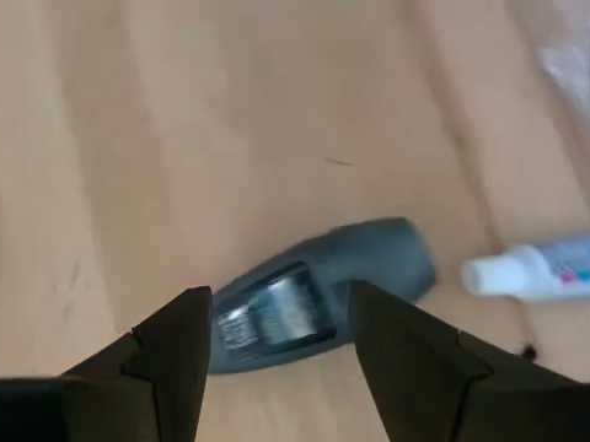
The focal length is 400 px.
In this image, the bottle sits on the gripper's right.
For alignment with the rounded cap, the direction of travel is right.
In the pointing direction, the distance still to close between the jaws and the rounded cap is 5.4 cm.
